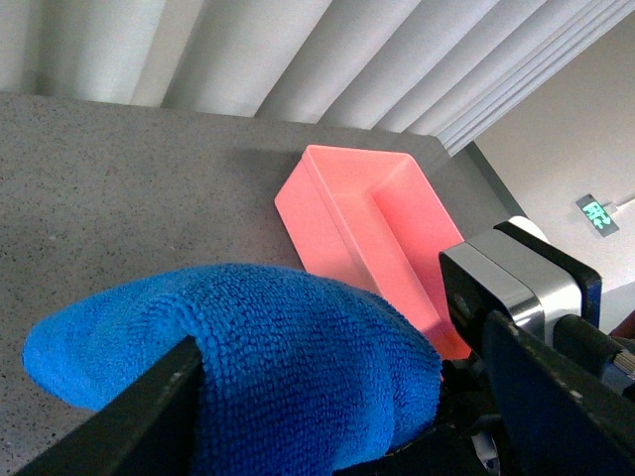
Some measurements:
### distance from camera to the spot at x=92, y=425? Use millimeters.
62 millimeters

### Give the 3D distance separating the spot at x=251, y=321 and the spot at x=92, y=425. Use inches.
1.5 inches

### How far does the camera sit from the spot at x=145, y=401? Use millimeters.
67 millimeters

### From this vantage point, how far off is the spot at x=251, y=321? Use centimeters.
9.3 centimeters

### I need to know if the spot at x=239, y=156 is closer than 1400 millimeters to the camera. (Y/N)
Y

